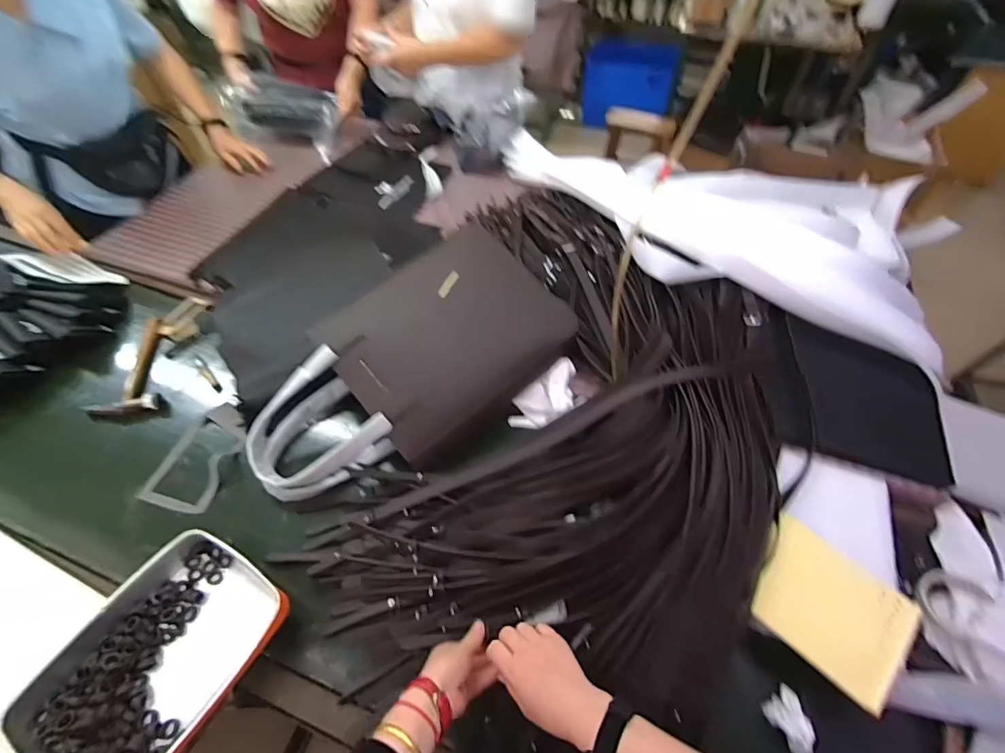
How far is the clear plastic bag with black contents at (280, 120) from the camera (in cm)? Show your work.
Edge pixels: (218, 86), (337, 132)
Real span: about 35.7 cm
Span in the image = sqrt((337 - 218)^2 + (132 - 86)^2) = 128 px
Focal length: about 440 px
Depth = focal length * real span / span in the image = 440 * 35.7 / 128 = 122.7 cm
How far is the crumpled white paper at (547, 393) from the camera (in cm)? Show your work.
Edge pixels: (508, 419), (576, 373)
Real span: about 14.7 cm
Span in the image = sqrt((576 - 508)^2 + (419 - 373)^2) = 82 px
Depth = focal length * real span / span in the image = 440 * 14.7 / 82 = 78.9 cm
